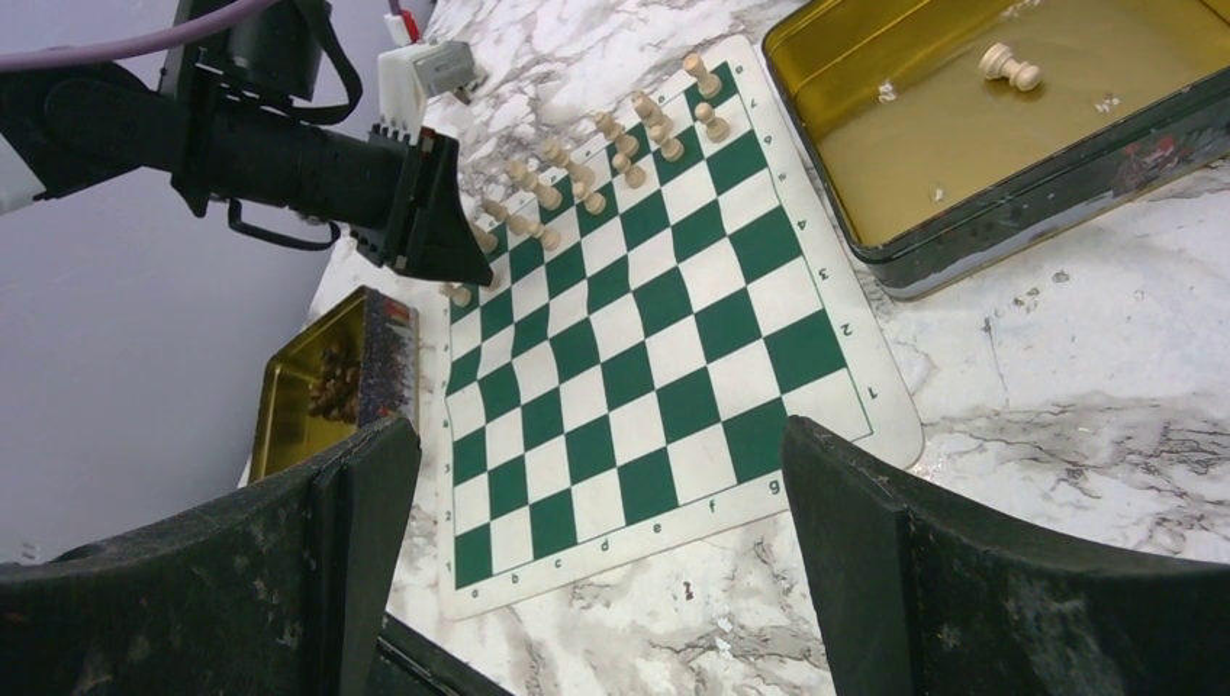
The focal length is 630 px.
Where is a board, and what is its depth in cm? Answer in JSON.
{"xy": [680, 329], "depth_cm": 39.1}
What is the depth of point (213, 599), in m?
0.075
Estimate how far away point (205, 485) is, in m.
0.729
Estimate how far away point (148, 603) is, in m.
0.065
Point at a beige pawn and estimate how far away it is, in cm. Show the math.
Position in the image: (1001, 65)
Endpoints: (984, 53), (1033, 88)
Size in the image = √((1033 - 984)² + (88 - 53)²) = 60 px
Physical size ≈ 2.9 cm
Distance from the camera = focal length × physical size / size in the image = 630 × 2.9 / 60 = 30.4 cm
